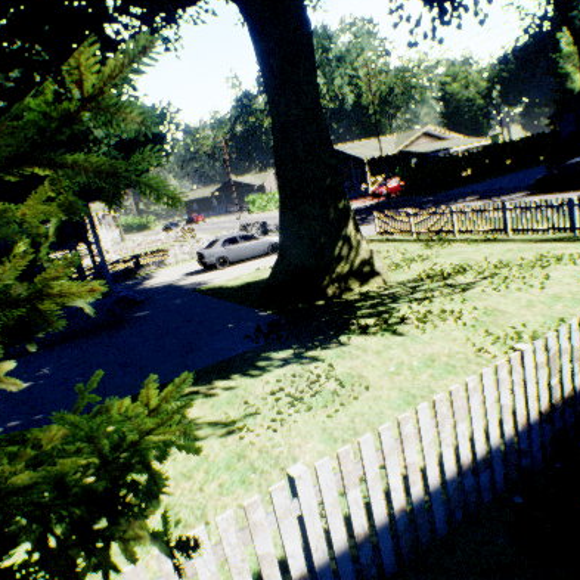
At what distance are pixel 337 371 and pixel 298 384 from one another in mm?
813

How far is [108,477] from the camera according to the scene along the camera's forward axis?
2.29 metres

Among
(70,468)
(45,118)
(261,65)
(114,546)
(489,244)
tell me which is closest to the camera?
(70,468)

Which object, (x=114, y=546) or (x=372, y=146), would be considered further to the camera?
(x=372, y=146)

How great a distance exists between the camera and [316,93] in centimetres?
1396

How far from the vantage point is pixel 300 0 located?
43.9ft

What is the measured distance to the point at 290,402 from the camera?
8161mm

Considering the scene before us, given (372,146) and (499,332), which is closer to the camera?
(499,332)

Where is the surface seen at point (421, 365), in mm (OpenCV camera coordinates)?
(2419, 1380, 8631)

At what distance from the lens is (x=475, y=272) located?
1389cm

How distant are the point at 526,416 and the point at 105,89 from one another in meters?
5.11

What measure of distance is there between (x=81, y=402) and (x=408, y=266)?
1430 cm

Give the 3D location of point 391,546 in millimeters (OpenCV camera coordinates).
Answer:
(930, 2332, 4254)

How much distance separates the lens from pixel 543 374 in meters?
5.21

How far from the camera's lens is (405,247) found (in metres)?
20.4

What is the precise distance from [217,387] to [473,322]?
221 inches

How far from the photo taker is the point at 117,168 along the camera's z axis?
2551 mm

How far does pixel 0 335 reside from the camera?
14.1 feet

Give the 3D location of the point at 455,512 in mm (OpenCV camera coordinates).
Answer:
(1649, 2216, 4660)

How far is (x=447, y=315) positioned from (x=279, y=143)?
7118mm

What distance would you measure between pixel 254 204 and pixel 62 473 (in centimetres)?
7196

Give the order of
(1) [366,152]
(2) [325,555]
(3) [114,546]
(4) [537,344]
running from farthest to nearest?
(1) [366,152] → (3) [114,546] → (4) [537,344] → (2) [325,555]

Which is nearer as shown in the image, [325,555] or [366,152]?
[325,555]
